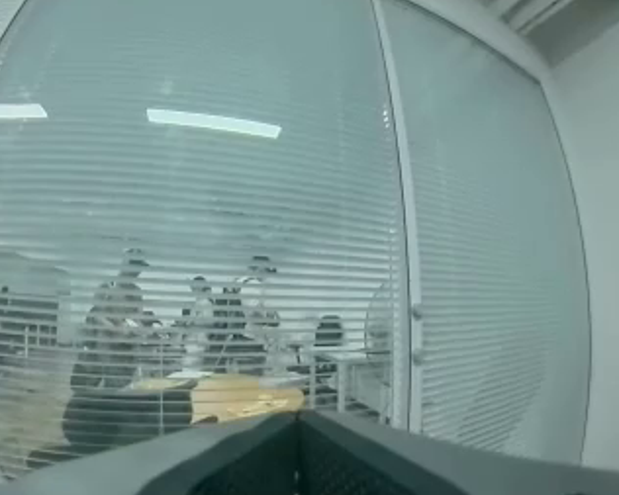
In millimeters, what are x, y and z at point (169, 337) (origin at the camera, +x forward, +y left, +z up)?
(496, 258, -165)

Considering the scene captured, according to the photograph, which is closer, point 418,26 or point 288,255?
point 288,255

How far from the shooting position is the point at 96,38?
0.540 m

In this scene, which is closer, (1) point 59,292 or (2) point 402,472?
(2) point 402,472

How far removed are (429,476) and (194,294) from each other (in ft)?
1.743

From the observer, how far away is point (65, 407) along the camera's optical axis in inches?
15.70

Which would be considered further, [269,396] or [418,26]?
[418,26]

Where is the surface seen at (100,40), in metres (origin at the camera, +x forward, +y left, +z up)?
(0.543, 0.492, 0.513)

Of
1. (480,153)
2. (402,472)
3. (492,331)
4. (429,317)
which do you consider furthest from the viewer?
(480,153)

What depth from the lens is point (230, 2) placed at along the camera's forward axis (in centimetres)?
68.8

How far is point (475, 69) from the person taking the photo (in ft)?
3.357

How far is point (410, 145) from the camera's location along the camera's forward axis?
78.1 centimetres

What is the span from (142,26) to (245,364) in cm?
84.2

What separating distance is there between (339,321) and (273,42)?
2.393 ft

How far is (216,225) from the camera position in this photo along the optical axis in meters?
0.565

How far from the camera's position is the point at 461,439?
66.8 centimetres

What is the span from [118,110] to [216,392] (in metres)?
0.616

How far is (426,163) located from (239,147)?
1.650 feet

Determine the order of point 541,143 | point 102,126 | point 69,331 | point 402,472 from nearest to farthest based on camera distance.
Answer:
point 402,472 < point 69,331 < point 102,126 < point 541,143

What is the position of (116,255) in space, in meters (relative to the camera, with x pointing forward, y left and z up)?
(0.488, 0.358, -0.011)

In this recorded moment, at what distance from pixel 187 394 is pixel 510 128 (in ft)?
4.521

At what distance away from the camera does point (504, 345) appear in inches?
30.95

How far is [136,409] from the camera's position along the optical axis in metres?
0.447
